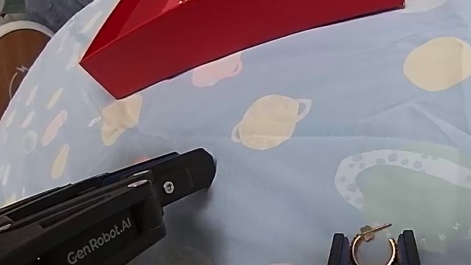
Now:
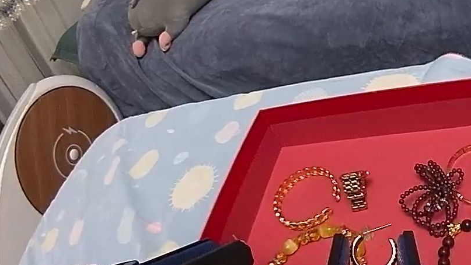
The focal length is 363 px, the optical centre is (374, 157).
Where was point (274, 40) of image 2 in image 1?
out of view
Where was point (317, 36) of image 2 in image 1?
out of view
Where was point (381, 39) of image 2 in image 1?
out of view
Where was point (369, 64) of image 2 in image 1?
out of view
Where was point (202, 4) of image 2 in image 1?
out of view
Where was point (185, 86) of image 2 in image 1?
hidden
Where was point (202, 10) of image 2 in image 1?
out of view
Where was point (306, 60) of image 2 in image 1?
out of view
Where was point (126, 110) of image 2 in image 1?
hidden
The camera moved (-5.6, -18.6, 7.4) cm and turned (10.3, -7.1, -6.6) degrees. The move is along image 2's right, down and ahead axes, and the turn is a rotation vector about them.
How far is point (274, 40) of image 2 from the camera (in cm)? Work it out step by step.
In image 1: out of view, so can't triangulate
Depth ≈ 82.1 cm
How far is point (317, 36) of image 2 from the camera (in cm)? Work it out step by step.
In image 1: out of view, so can't triangulate
Depth ≈ 79.0 cm
